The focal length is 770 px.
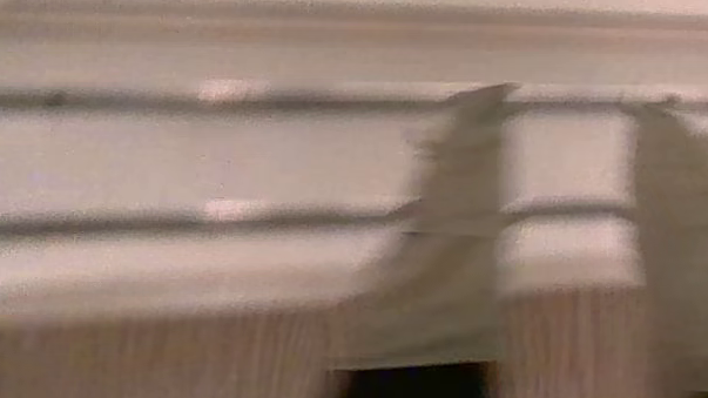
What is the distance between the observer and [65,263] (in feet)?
0.889

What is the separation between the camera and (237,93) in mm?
260

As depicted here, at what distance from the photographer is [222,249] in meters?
0.273

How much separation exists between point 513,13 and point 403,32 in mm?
39

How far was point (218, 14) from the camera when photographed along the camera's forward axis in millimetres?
252

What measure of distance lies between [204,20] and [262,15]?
0.058 ft

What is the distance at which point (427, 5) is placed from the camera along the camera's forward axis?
253mm

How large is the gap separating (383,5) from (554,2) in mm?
60

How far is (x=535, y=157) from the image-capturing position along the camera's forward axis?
271 mm

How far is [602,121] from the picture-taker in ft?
0.888

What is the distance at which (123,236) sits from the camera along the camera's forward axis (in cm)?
27.0

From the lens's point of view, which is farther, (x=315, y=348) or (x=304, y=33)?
(x=315, y=348)

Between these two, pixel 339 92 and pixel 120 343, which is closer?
pixel 339 92

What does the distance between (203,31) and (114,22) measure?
26 mm

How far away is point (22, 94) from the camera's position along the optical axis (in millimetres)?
255

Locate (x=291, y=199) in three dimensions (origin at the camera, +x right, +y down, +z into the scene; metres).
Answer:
(-0.020, 0.000, 0.270)

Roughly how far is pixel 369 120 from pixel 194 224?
2.66 inches

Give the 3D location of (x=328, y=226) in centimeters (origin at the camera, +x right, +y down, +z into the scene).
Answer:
(-0.8, 0.9, 27.3)

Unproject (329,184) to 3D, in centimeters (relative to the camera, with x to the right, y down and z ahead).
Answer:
(-0.7, -0.5, 26.9)

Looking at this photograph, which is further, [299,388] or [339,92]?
[299,388]

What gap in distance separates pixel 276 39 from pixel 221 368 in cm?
15.6
